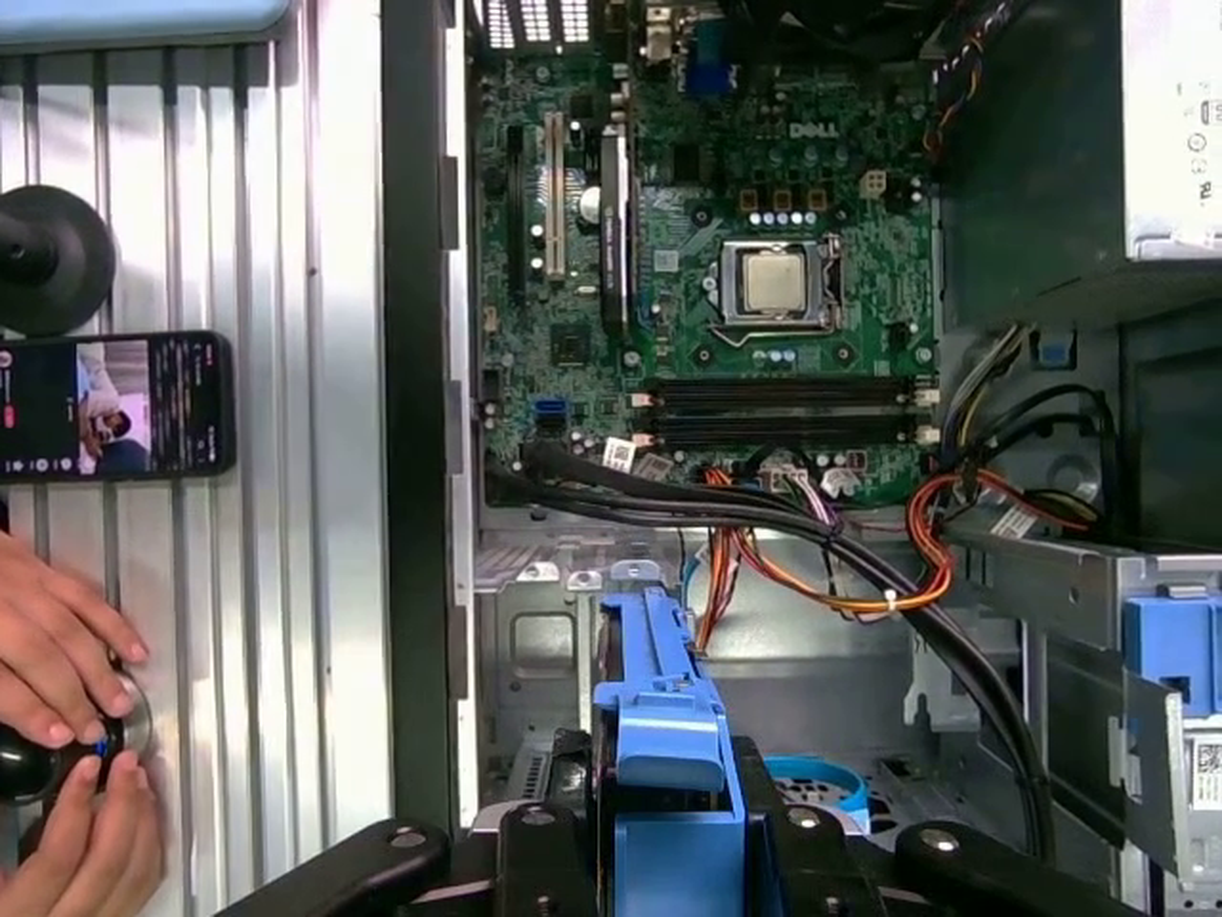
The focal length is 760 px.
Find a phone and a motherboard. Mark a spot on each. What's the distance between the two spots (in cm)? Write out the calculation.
Phone: at (117, 405), depth ≈ 41.1 cm
Motherboard: at (707, 230), depth ≈ 40.4 cm
Difference in the image plane ≈ 33.6 cm
Depth difference = 41.1 - 40.4 = 0.7 cm
Distance = √(difference in the image plane² + depth difference²) = √(33.6² + 0.7²) = 33.6 cm
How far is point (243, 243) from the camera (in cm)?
42.3
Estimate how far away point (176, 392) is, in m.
0.410
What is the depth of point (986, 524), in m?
0.370
